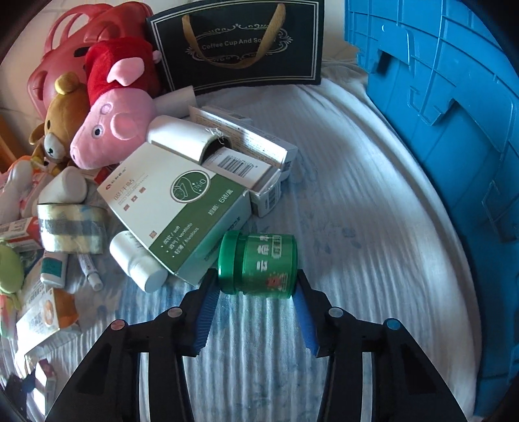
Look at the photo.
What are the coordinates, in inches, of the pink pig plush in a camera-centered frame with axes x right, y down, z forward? (-5.3, -3.8, 5.5)
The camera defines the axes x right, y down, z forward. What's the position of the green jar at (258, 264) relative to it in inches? (0.1, 0.9, 4.1)
